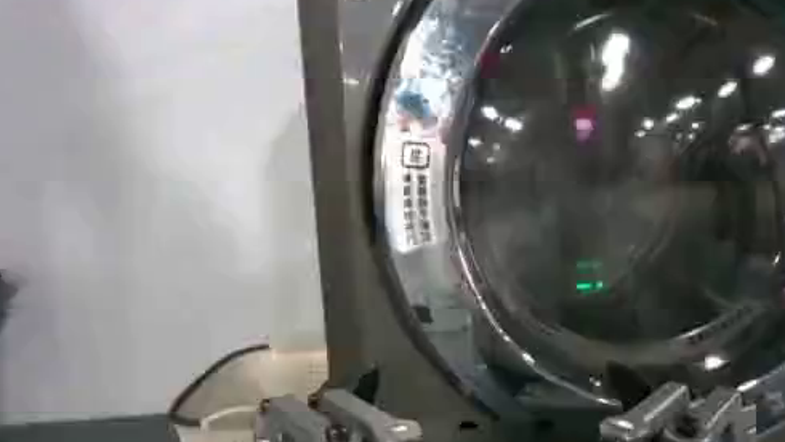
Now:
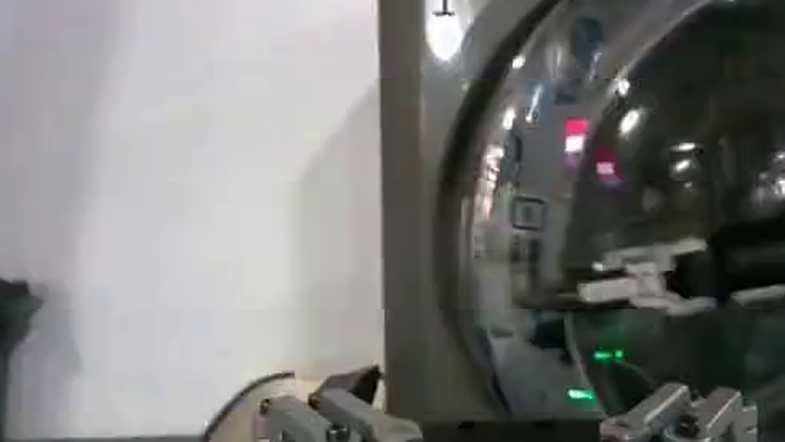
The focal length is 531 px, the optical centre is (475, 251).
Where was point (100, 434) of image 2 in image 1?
[83, 416]
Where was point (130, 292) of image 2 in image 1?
[104, 274]
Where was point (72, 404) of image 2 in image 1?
[50, 386]
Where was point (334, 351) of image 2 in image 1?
[309, 324]
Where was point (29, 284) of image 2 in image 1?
[1, 271]
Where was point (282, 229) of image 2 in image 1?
[251, 206]
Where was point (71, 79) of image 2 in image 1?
[27, 62]
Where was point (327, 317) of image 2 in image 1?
[301, 291]
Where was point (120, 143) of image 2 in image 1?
[83, 125]
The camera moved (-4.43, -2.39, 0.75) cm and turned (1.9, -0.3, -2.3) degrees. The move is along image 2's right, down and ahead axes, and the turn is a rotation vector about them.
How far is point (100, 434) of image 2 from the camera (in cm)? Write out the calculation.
Match in image 1: (83, 416)
Lens distortion: small
Without the rotation = (83, 416) rotated by (-1.9, 0.3, 2.3) degrees = (77, 419)
Parallax in x = 77 - 100 = -23 px
Pixels from centre = 77 - 475 = -398 px
Depth = (focal length × move right - pixels from centre × move ahead) / parallax = (531 × (-4.43) - (-398) × 0.75) / (-23) = (-2352.33 - (-298.5)) / (-23) = -2053.83 / (-23) = 89.3 cm
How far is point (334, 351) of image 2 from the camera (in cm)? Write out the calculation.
Match in image 1: (309, 324)
Lens distortion: small
Without the rotation = (309, 324) rotated by (-1.9, 0.3, 2.3) degrees = (308, 335)
Parallax in x = 308 - 334 = -26 px
Pixels from centre = 308 - 475 = -167 px
Depth = (focal length × move right - pixels from centre × move ahead) / parallax = (531 × (-4.43) - (-167) × 0.75) / (-26) = (-2352.33 - (-125.25)) / (-26) = -2227.08 / (-26) = 85.7 cm
